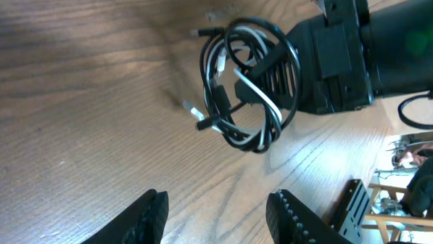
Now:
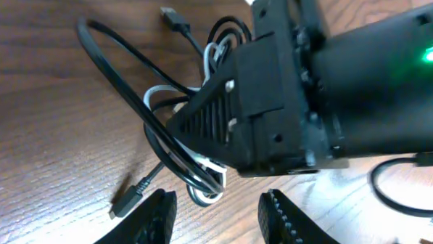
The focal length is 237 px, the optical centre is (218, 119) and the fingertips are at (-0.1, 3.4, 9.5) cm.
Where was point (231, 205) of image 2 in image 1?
[211, 161]
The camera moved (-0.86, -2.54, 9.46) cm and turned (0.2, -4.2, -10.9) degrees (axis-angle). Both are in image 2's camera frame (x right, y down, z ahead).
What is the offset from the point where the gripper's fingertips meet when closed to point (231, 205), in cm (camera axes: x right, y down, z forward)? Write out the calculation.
Same point in image 1: (211, 161)
Lens distortion: small
Corrected for the turn = (211, 161) rotated by (-0.2, 4.2, 10.9) degrees = (220, 161)
Parallax in y = 161 - 205 = -44 px
Pixels from centre = 161 - 119 = 42 px
Depth = (focal length · move down - pixels from centre · move ahead) / parallax = (237 · (-2.54) - 42 · 9.46) / (-44) = (-601.98 - 397.32) / (-44) = -999.3 / (-44) = 22.7 cm
Right of the camera = (x - centre x) · depth / focal length = (231 - 218) · 22.7 / 237 = 1.2 cm
Down from the camera = (y - centre y) · depth / focal length = (205 - 119) · 22.7 / 237 = 8.2 cm
From the fingertips = (right, down, depth) - fingertips = (1.2, 8.2, 22.7) - (-0.1, 3.4, 9.5) = (1.3, 4.8, 13.2) cm
Is that point where the fingertips would close? no
